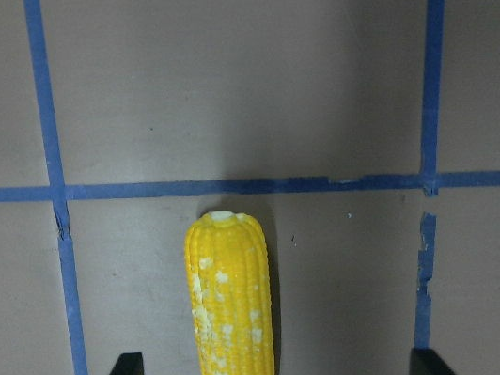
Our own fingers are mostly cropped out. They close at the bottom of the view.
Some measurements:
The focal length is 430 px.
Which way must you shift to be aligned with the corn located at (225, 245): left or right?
left
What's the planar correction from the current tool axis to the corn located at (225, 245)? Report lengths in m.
0.021 to the left and 0.025 up
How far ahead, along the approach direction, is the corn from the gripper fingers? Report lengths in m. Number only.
0.088
